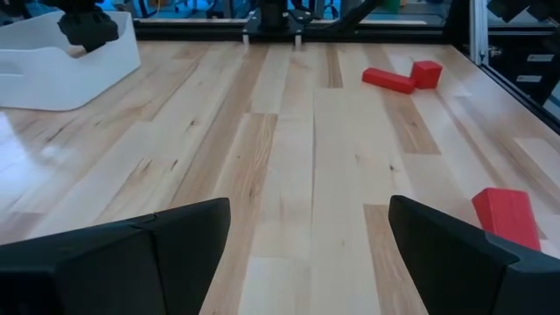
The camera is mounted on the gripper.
Is the long block at <426, 69>'s width bigger than 5.4 cm? Reply YES or NO.
NO
